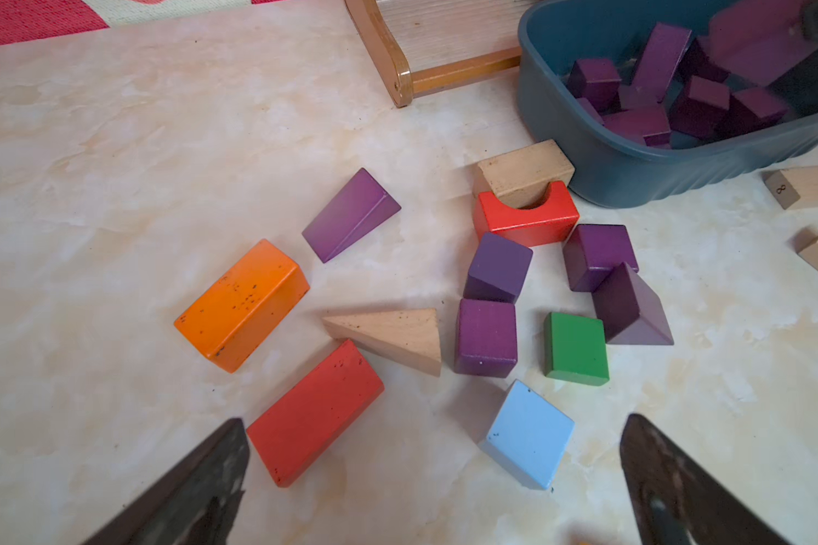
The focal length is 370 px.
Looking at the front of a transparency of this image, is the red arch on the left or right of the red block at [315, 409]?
right
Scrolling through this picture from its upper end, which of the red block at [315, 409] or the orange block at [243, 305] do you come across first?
the orange block
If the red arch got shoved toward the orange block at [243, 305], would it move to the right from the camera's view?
no
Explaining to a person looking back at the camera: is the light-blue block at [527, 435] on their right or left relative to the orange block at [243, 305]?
left
